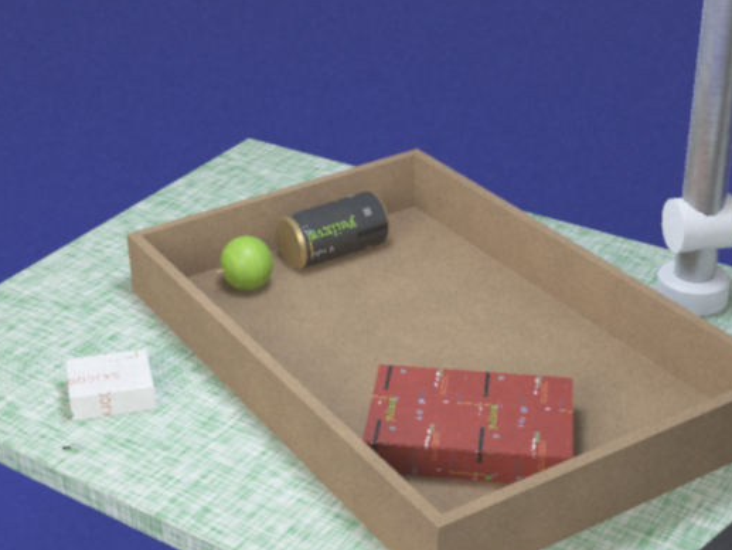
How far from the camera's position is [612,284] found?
4.689 feet

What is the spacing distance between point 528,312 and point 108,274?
0.493 metres

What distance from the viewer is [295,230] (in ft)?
5.065

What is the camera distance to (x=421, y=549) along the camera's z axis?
110.9 cm

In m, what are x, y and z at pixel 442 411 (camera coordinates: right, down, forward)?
(0.072, 0.129, 1.275)

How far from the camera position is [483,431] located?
49.14 inches

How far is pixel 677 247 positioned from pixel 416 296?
286mm

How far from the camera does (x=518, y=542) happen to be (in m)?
1.140

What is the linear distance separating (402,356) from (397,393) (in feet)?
0.399

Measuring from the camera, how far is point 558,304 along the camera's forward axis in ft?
4.954

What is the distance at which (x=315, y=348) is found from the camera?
4.707ft

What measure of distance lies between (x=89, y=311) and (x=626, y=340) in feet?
1.938

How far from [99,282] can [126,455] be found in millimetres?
342

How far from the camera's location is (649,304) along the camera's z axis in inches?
54.66

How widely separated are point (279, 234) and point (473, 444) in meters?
0.450

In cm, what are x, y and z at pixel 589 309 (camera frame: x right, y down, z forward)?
(24.1, 3.8, 147.4)

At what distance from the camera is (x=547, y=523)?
1.151 meters

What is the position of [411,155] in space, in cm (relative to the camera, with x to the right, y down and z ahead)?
(5.6, -14.8, 168.3)
